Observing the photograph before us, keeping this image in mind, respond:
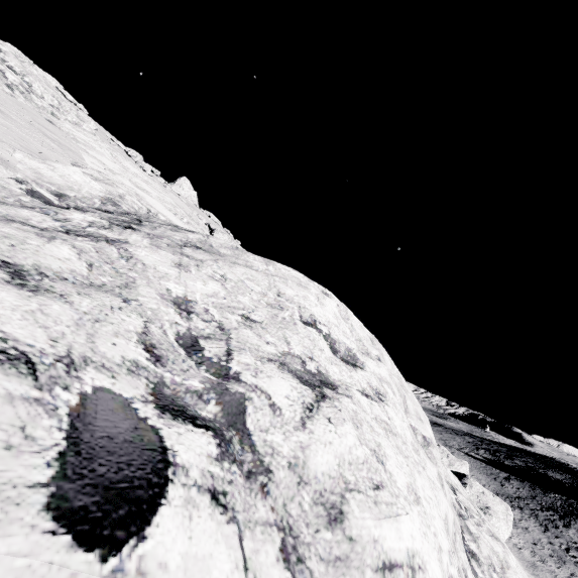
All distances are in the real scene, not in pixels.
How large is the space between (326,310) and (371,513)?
3279mm

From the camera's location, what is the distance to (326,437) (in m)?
3.13

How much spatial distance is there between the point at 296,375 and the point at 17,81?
1588cm

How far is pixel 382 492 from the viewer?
301 centimetres

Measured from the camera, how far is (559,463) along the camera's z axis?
65.5 meters

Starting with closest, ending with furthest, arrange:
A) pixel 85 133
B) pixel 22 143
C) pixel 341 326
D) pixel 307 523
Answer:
pixel 307 523, pixel 341 326, pixel 22 143, pixel 85 133

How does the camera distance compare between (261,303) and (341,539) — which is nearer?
(341,539)

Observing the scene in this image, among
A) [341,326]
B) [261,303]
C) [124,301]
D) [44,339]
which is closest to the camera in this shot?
[44,339]

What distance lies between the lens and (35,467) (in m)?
1.51

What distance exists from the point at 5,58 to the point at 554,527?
62218 millimetres

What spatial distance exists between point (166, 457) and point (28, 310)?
1377mm

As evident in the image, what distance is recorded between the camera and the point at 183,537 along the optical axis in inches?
69.0

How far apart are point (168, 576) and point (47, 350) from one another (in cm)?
148

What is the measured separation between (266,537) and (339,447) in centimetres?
115

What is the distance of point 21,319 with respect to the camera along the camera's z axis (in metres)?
2.14

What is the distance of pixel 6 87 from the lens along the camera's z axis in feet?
34.6

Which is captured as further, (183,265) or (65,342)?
(183,265)

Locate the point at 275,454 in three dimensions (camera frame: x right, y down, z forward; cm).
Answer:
(-11, 142, 274)

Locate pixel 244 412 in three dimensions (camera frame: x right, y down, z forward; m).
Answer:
(-0.40, 1.13, 2.94)

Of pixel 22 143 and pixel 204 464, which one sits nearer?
pixel 204 464

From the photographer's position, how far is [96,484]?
5.22 ft

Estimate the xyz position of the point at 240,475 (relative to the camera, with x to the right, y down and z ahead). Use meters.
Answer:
(-0.36, 1.42, 2.43)

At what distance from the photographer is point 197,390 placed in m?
2.83
